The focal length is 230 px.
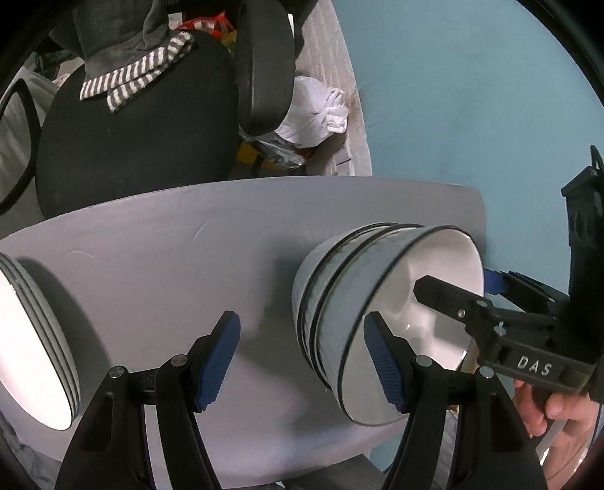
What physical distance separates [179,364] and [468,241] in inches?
5.74

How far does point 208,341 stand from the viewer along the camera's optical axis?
8.4 centimetres

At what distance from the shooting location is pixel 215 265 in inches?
6.04

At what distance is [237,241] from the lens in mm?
156

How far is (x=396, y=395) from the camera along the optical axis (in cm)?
6.4

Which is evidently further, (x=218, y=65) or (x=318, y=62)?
(x=318, y=62)

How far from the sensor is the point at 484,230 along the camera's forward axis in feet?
0.828

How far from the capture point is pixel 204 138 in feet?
1.078

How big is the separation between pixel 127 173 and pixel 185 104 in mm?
157

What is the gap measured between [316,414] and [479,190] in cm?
36.4

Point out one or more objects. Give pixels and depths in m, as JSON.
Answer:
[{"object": "office chair", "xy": [143, 143], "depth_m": 0.295}]

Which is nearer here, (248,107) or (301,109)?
(248,107)

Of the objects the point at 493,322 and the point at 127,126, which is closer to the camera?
the point at 493,322

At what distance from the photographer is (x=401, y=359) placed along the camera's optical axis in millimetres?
74

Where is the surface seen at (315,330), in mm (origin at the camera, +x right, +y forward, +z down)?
(7, 103, 35)

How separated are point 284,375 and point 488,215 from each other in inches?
13.16

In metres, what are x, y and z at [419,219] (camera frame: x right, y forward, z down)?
(0.118, 0.205, -0.035)

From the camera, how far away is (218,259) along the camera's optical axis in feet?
0.504
